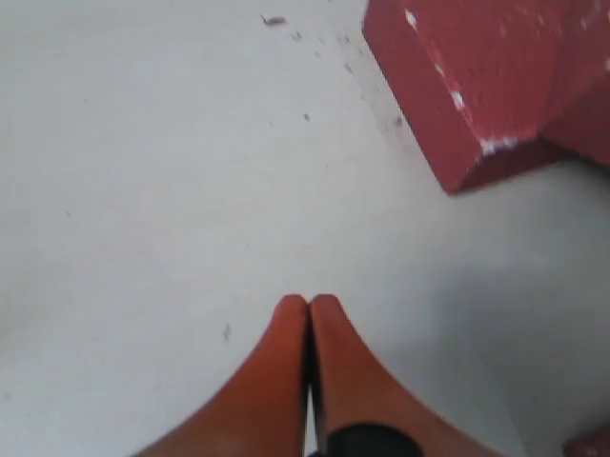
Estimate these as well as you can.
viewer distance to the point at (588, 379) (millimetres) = 230
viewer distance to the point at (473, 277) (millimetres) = 244
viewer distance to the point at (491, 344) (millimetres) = 231
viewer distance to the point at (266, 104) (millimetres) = 273
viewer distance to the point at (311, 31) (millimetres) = 298
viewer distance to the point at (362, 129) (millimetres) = 273
